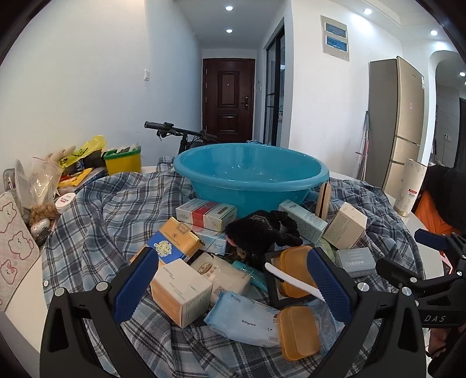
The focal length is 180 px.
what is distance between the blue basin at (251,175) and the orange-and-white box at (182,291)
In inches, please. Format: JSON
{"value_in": 17}
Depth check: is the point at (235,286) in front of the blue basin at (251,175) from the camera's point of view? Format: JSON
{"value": true}
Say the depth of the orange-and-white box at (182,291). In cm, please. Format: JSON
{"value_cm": 14}
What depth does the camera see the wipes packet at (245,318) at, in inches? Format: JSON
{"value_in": 6}
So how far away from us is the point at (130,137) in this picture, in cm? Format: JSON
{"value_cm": 106}
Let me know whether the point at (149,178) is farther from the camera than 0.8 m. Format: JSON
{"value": false}
